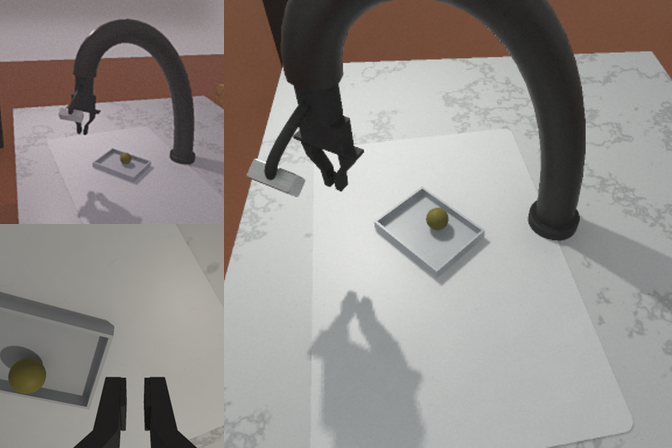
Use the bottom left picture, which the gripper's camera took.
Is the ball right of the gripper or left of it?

Left

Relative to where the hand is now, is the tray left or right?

Left

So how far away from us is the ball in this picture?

Around 26 centimetres

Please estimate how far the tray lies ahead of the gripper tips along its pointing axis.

Around 14 centimetres

